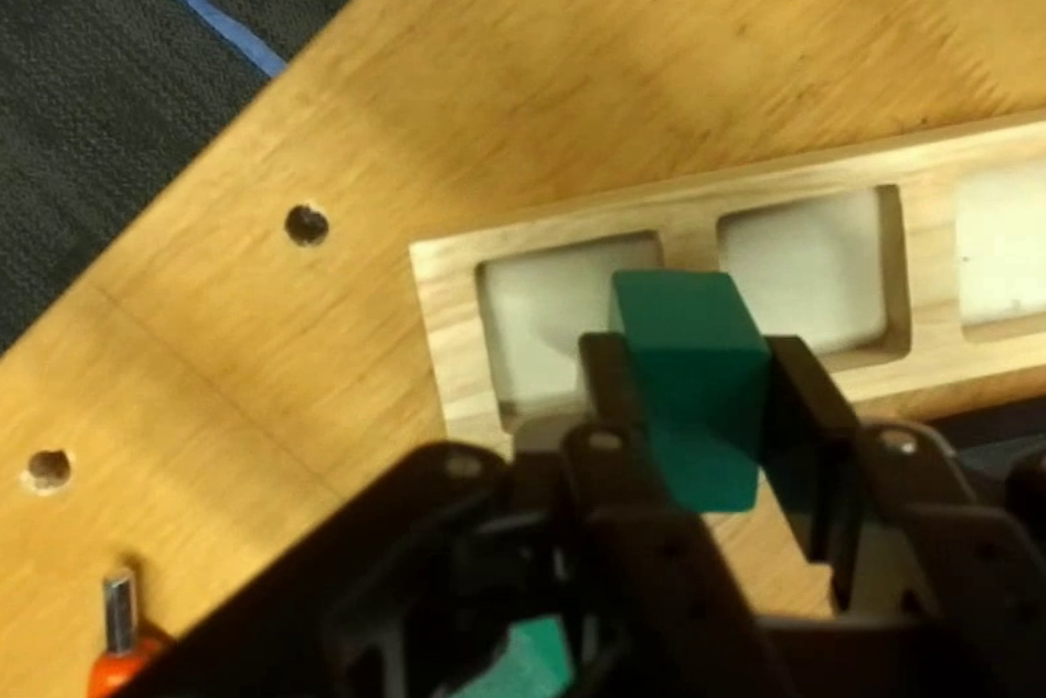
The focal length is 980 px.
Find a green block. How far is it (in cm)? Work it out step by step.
Pixel: (678, 309)
Edges: (669, 272), (744, 509)
Size in the image = sqrt((744 - 669)**2 + (509 - 272)**2) = 249 px
True size ~ 4.6 cm
Distance = focal length * true size / size in the image = 980 * 4.6 / 249 = 18.1 cm
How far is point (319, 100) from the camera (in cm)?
20.0
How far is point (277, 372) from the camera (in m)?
0.214
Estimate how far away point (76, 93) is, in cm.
104.5
